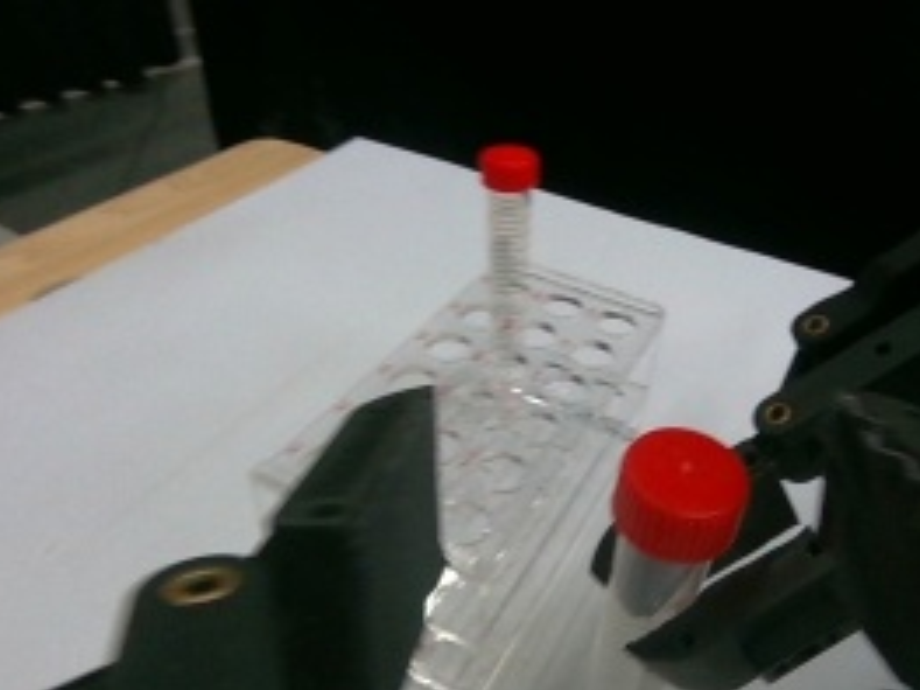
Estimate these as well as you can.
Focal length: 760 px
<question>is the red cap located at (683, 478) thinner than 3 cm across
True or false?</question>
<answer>true</answer>
